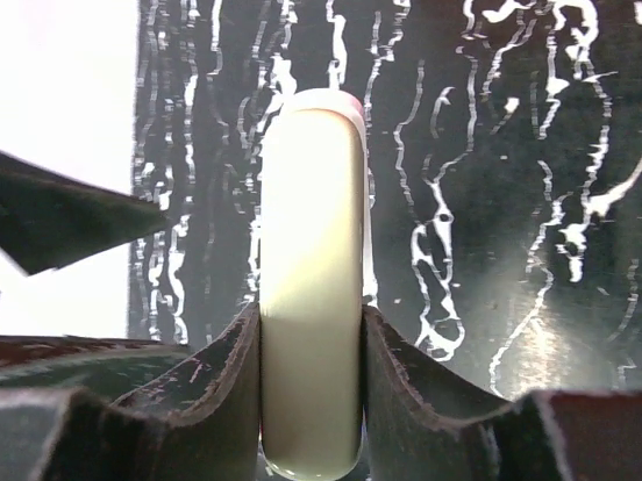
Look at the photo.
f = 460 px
the short cream stick @ (x=311, y=244) depth (from camera) (centimeters) ... 12.2
3D distance between the short cream stick @ (x=311, y=244) and point (x=447, y=255) (centimeters) ... 14.8
point (x=447, y=255) observed depth (centimeters) ... 25.2
depth order point (x=71, y=314) vs point (x=390, y=344) - farther ... point (x=71, y=314)
